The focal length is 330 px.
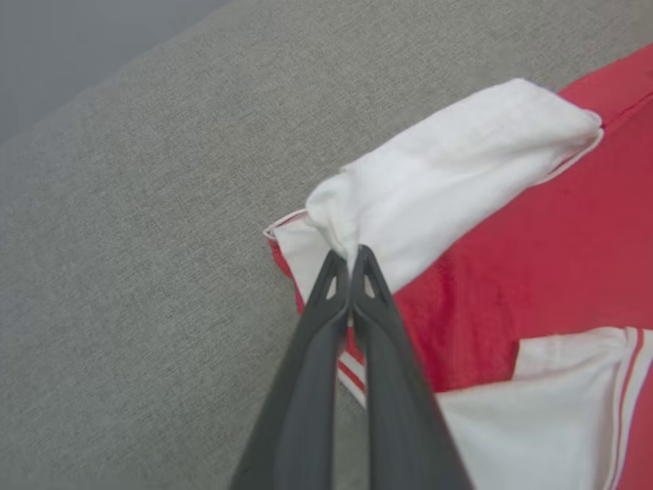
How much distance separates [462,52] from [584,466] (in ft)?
0.79

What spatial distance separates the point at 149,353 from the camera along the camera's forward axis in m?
0.18

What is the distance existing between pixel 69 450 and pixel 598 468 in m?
0.27

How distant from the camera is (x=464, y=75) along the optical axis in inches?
8.09

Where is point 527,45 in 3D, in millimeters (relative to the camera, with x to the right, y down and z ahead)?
(134, -133, 207)

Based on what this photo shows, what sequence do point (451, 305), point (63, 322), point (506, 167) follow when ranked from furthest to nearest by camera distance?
point (63, 322) > point (451, 305) > point (506, 167)

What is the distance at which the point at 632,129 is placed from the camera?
18.6 cm

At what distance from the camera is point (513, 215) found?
0.585ft

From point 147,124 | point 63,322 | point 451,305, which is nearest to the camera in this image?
point 451,305

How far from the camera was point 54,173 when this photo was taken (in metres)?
0.23

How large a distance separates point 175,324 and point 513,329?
0.18 meters

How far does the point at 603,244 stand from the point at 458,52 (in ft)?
0.49

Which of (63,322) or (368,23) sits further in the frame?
(368,23)

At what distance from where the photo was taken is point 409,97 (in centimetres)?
20.5

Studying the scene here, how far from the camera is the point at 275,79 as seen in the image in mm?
223

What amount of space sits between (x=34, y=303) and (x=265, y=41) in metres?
0.23

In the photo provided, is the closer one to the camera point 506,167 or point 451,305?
point 506,167

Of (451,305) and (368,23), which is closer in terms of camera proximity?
(451,305)

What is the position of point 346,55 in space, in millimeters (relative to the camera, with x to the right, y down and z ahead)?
(14, -130, 221)

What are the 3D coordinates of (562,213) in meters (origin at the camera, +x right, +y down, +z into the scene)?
(0.131, -0.018, 0.177)

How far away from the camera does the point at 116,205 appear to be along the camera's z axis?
21.0 centimetres

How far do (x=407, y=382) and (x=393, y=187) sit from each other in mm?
83

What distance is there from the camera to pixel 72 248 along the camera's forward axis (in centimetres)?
20.6
